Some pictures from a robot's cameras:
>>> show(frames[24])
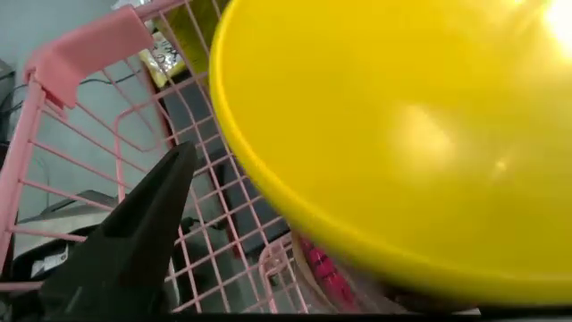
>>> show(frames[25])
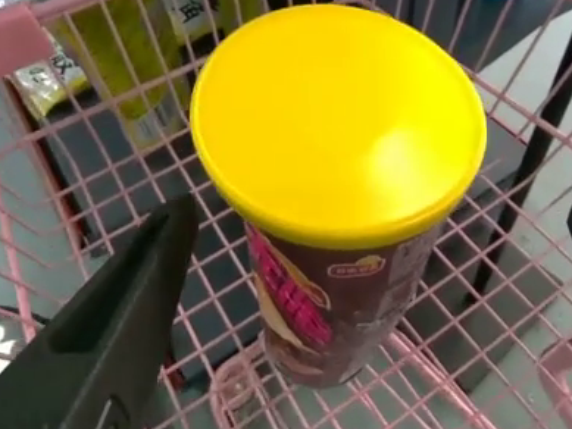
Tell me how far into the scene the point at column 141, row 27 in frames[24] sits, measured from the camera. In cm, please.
Around 21.8 centimeters.
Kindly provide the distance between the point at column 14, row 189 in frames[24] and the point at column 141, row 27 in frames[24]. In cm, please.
Around 13.9 centimeters.
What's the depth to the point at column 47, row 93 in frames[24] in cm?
Around 19.3 centimeters.
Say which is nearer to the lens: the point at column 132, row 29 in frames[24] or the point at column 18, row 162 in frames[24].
The point at column 18, row 162 in frames[24].
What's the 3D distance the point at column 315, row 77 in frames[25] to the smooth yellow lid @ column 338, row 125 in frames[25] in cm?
Around 1.7 centimeters.
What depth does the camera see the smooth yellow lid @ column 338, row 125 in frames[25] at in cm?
Around 12.0 centimeters.
